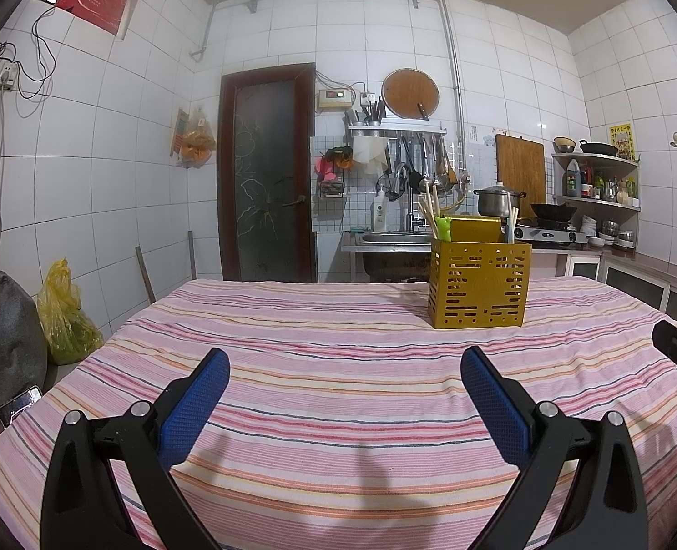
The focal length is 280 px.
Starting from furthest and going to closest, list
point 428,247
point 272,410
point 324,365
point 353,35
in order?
point 353,35, point 428,247, point 324,365, point 272,410

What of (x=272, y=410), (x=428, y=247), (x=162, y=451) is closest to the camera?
(x=162, y=451)

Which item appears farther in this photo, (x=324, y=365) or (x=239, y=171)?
(x=239, y=171)

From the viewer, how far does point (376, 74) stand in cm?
145.8

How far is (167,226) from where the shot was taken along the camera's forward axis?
1488 millimetres

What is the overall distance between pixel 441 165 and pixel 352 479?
5.563 ft

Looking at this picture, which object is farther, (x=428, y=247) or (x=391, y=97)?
(x=391, y=97)

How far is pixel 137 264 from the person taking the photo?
1.211m

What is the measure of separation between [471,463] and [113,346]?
433 mm

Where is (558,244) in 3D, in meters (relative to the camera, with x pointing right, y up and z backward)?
(1.183, 0.161, -1.170)

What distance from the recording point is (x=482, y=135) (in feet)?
4.986

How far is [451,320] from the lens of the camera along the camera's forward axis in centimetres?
39.2

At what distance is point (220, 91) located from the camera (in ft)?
4.943

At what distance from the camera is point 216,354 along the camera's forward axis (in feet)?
0.331

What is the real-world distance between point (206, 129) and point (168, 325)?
163.7 cm

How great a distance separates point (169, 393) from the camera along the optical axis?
2.92 inches

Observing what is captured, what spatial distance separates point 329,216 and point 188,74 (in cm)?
149.8

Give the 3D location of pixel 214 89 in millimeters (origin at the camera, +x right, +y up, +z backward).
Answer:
(-870, 1281, -1502)

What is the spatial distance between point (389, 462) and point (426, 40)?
219.5cm

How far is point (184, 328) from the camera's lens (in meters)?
0.374

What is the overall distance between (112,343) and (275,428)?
0.937ft

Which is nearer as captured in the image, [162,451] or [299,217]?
[162,451]

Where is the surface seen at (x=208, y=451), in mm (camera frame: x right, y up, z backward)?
(-104, -141, -173)
